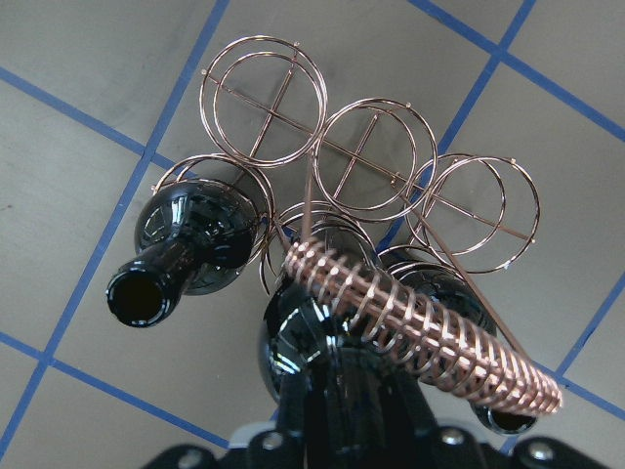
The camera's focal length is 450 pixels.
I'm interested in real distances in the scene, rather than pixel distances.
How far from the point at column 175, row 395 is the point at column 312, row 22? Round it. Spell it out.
Thirty-nine centimetres
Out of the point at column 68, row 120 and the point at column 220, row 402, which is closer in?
The point at column 68, row 120
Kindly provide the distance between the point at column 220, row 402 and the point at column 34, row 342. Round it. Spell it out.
Twenty centimetres
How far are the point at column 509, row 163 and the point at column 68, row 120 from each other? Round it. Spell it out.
Forty-one centimetres
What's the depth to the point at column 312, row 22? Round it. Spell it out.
Forty centimetres
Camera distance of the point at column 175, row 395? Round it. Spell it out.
Forty-seven centimetres
